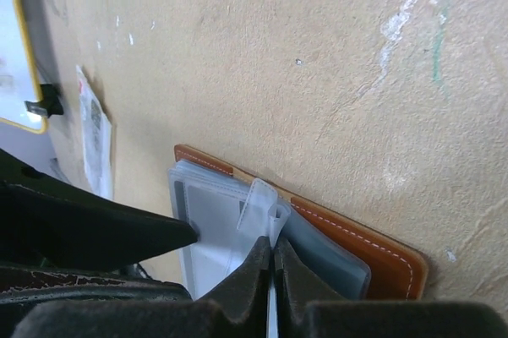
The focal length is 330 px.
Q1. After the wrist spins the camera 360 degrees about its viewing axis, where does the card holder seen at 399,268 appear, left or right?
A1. right

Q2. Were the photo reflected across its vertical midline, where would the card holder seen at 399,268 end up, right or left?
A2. left

